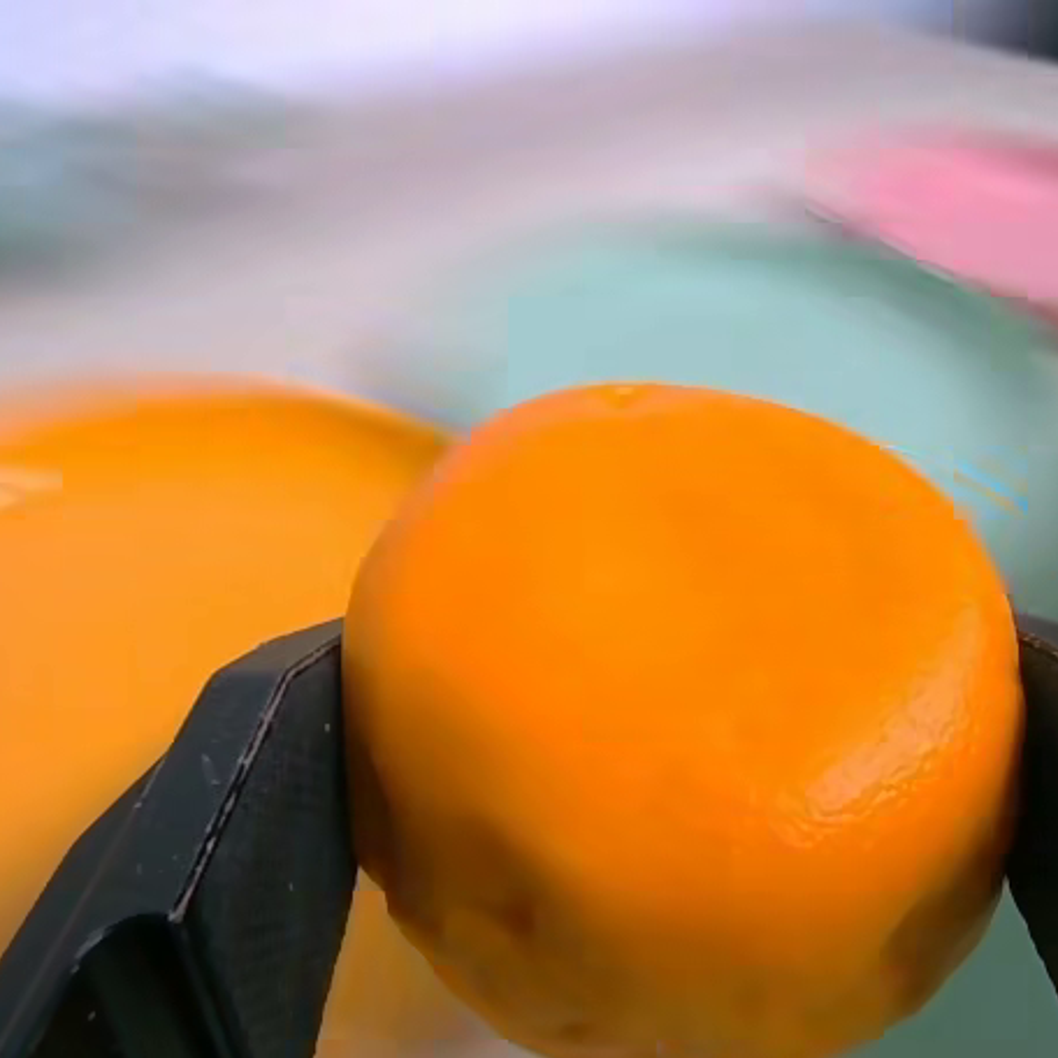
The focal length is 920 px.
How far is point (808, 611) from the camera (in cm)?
7.6
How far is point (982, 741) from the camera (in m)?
0.07
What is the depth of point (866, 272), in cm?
35.2
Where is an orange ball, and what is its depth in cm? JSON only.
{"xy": [690, 720], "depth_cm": 7.0}
